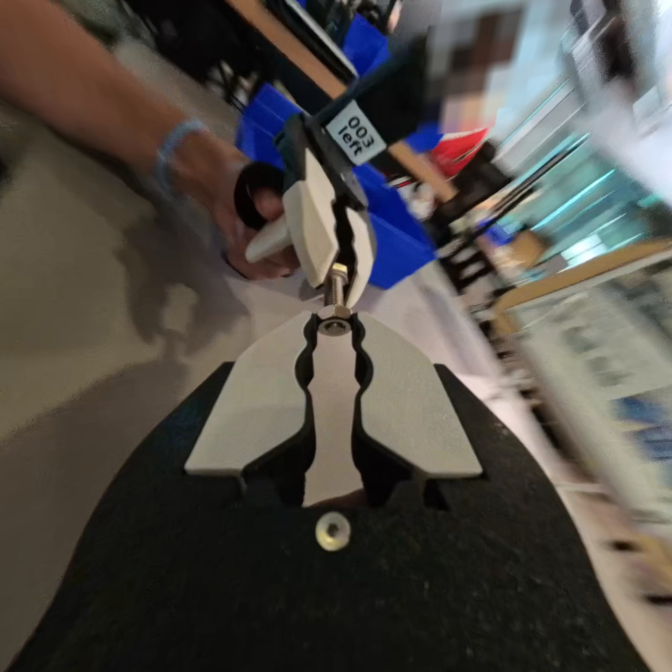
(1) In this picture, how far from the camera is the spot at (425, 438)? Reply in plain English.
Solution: Its depth is about 70 mm.
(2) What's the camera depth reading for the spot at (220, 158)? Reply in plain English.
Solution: About 247 mm.
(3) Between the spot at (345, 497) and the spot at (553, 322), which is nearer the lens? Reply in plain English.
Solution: Going with the spot at (345, 497).
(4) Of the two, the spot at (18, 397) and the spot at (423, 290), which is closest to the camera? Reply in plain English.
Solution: Looks like the spot at (18, 397).
